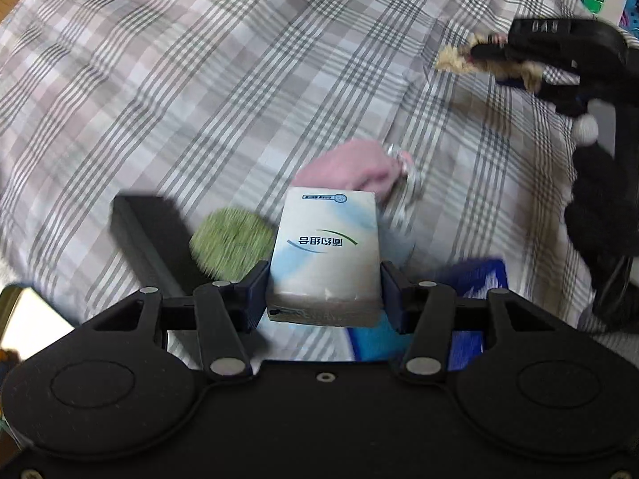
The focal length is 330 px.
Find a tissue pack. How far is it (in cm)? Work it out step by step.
Position in the image: (326, 249)
Endpoints: (273, 252), (379, 262)
Span in pixels = √((379 − 273)² + (262 − 252)²) = 106 px
Real span ≈ 4.5 cm
Distance from the camera = focal length × real span ÷ span in pixels = 330 × 4.5 ÷ 106 = 14.0 cm
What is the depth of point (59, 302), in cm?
24.9
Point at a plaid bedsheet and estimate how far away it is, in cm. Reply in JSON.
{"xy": [217, 70], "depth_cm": 34.4}
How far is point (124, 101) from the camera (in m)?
0.307
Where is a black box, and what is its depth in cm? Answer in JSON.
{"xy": [150, 230], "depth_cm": 22.4}
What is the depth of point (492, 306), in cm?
8.2
